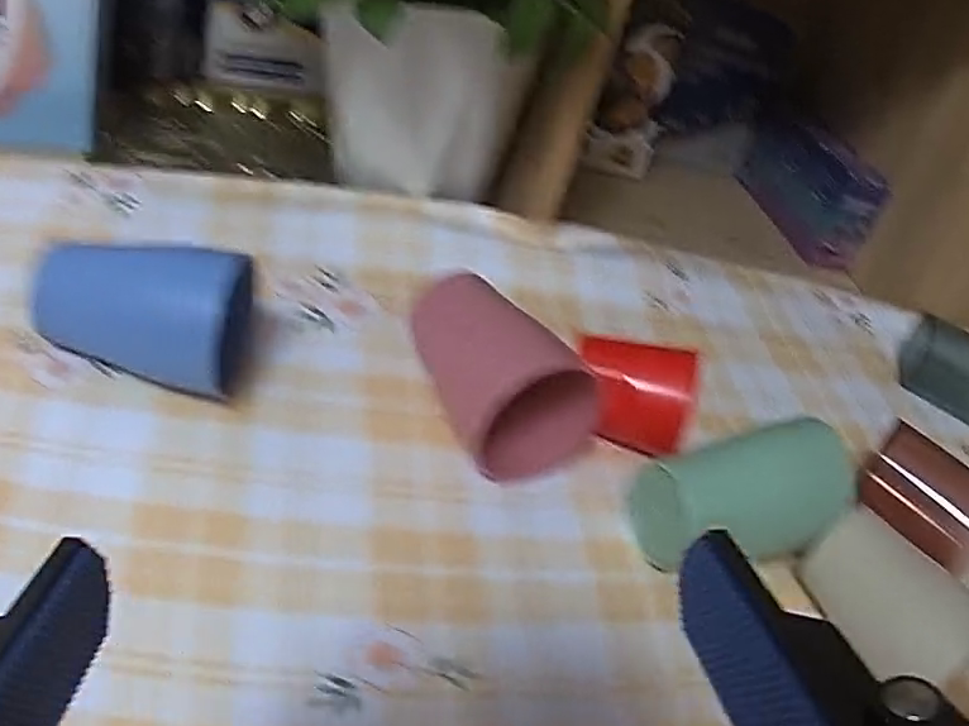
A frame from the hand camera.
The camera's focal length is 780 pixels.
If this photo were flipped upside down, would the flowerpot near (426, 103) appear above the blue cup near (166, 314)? No.
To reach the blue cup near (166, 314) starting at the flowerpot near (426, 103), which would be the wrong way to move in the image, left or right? Right.
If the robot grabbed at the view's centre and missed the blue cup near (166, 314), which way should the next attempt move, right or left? Left.
